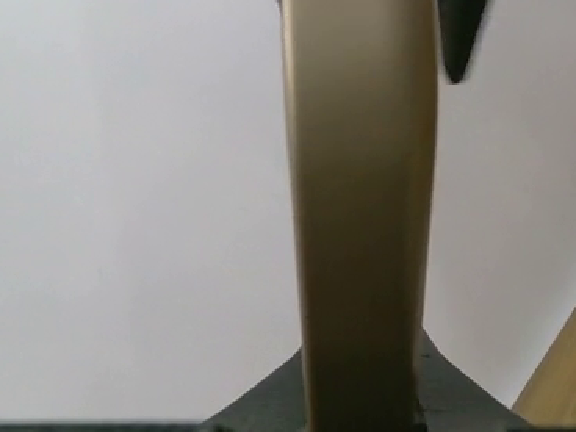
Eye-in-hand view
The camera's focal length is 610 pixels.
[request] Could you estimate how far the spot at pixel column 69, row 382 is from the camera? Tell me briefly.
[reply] Depth: 72 cm.
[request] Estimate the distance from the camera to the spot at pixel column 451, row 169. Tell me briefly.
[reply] Estimated at 61 cm.
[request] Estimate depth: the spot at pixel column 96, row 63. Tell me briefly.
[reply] Close to 63 cm.
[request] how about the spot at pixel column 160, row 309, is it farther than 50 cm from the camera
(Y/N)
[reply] Y
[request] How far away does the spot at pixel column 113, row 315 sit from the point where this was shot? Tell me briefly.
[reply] 69 cm, roughly.
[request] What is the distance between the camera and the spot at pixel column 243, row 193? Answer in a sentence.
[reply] The depth is 64 cm.
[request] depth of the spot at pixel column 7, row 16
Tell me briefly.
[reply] About 63 cm.
